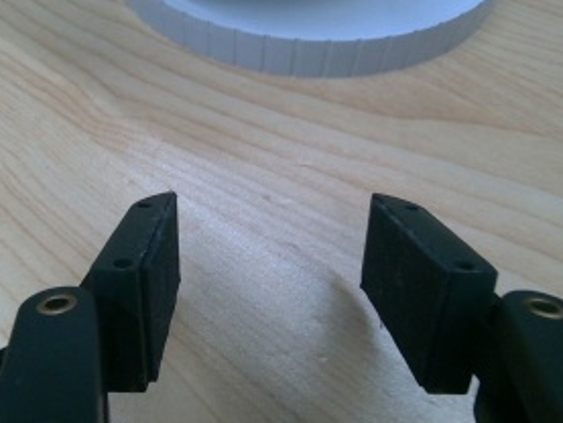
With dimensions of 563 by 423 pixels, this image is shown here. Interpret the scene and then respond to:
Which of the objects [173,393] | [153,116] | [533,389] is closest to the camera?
[533,389]

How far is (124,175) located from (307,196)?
0.179ft

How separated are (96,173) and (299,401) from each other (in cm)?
8.5

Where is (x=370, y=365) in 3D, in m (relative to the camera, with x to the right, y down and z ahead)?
(0.021, 0.037, 0.108)

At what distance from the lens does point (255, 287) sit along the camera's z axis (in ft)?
0.375

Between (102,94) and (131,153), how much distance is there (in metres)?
0.028

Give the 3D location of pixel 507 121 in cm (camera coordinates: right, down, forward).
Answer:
(7.4, -3.0, 15.3)

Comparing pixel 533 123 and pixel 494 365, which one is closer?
pixel 494 365

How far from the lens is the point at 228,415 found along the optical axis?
0.322ft

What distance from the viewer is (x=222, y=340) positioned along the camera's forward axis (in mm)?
107

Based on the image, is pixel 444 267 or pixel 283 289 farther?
pixel 283 289

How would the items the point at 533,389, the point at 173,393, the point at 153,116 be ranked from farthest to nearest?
the point at 153,116, the point at 173,393, the point at 533,389

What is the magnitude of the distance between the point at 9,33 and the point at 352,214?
14.1 centimetres

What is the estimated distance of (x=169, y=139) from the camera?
0.136 meters

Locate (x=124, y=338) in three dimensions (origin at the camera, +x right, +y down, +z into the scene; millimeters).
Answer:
(-25, 21, 70)

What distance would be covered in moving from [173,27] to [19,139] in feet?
0.215

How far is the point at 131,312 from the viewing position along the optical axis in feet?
0.224

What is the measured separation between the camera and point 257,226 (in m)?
0.124

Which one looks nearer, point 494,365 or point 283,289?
point 494,365

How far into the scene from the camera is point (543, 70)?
16.8 centimetres

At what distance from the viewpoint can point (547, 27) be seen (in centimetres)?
18.2

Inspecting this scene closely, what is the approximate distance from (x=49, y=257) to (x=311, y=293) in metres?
0.070

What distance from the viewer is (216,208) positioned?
0.412 feet
